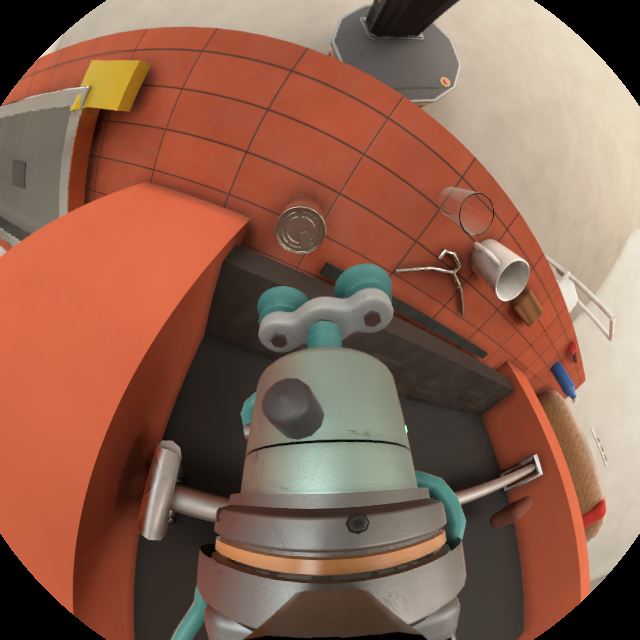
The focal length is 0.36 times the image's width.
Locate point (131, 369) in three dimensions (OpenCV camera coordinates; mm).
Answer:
(-112, 30, 104)

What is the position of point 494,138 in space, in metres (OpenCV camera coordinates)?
(1.017, -1.057, 0.773)

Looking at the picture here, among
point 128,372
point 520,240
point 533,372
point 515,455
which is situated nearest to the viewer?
point 128,372

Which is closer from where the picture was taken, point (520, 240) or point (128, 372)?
point (128, 372)

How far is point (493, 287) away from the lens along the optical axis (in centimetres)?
32.7

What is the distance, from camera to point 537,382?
75.8 cm

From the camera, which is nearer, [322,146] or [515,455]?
[322,146]

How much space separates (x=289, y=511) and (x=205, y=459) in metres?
0.275

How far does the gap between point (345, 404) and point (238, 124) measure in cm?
38.7

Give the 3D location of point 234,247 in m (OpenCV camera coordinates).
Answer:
(-0.126, -0.107, 0.315)

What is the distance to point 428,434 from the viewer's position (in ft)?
1.468

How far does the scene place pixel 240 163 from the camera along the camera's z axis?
28.6 cm

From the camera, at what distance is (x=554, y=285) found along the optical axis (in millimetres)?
416

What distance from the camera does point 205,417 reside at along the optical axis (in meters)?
0.267

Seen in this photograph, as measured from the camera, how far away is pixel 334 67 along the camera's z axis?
7.43 inches

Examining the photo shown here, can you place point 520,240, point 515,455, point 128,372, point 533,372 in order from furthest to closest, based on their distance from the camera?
point 533,372 → point 515,455 → point 520,240 → point 128,372

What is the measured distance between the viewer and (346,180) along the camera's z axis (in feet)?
1.018

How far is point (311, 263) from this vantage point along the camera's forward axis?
1.321 feet

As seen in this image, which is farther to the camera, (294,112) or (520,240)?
(520,240)

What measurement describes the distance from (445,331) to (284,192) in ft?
1.504

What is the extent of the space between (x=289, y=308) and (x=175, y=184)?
14.32 inches

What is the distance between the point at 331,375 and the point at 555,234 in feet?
7.485

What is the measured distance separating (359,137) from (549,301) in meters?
0.692
